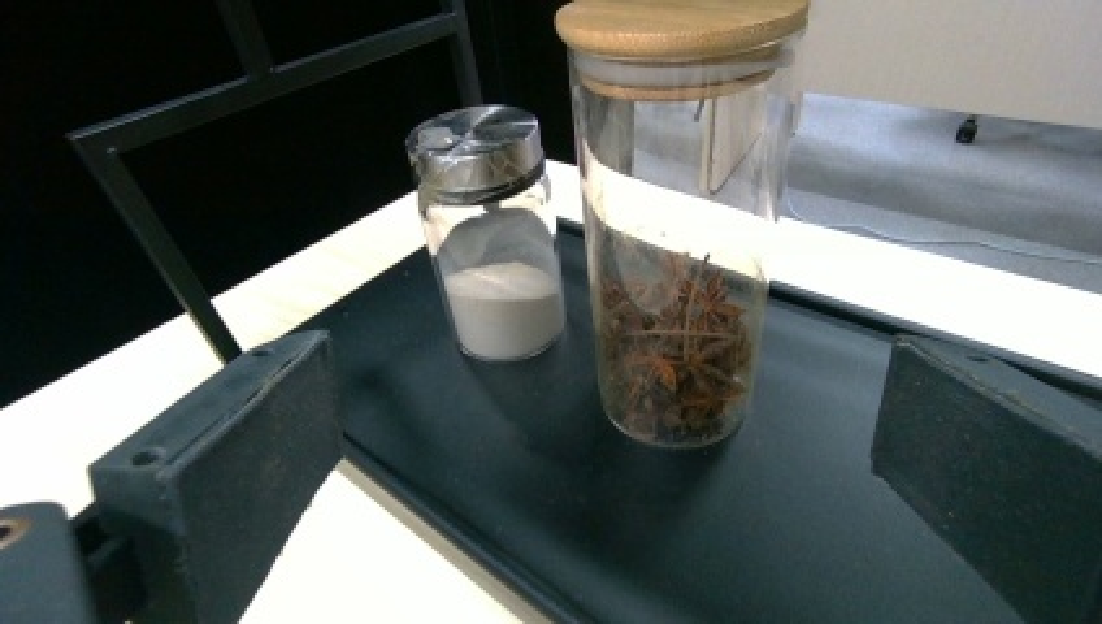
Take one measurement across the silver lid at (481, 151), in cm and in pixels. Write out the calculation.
True size: about 5.1 cm
Edge pixels: (415, 170), (540, 135)
Apparent size = sqrt((540 - 415)^2 + (170 - 135)^2) = 130 px
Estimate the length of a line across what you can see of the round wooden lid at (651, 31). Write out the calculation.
True size: about 5.8 cm
Edge pixels: (560, 31), (794, 31)
Apparent size = 794 - 560 = 234 px
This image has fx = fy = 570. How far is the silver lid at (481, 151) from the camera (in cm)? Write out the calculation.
Depth = focal length * true size / apparent size = 570 * 5.1 / 130 = 22.4 cm
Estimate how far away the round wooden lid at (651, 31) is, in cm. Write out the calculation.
Depth = focal length * true size / apparent size = 570 * 5.8 / 234 = 14.1 cm
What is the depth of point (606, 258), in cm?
18.8
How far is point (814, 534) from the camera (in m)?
0.20
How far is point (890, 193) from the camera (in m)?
1.64
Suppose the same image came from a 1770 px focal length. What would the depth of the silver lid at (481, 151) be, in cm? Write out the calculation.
Depth = focal length * true size / apparent size = 1770 * 5.1 / 130 = 69.4 cm
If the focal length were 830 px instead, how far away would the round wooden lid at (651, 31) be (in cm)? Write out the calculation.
Depth = focal length * true size / apparent size = 830 * 5.8 / 234 = 20.6 cm
